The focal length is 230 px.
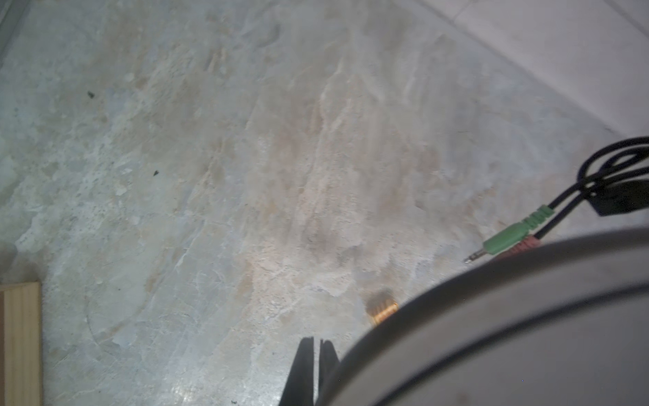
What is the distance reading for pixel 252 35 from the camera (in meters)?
0.223

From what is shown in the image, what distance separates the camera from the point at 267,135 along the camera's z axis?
21.9 centimetres

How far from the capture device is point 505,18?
0.299 meters

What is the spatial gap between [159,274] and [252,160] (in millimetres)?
119

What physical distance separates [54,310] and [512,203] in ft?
1.517

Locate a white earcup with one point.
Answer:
(512,337)

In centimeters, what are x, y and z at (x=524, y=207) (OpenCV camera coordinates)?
(24.8, 0.6, 30.2)

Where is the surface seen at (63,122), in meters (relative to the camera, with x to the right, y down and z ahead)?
(-0.205, -0.059, 0.174)

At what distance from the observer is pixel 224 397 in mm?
188

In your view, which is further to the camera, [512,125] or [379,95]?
[512,125]

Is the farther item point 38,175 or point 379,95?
point 379,95

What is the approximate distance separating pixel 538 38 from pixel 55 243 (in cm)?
53.2

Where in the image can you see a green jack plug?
(508,240)

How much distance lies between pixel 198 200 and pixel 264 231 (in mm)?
62

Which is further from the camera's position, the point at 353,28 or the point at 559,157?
the point at 559,157

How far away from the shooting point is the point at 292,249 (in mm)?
216

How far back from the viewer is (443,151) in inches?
10.81

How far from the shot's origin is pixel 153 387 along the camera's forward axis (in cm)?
17.4

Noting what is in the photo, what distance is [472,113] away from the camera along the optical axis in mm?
290
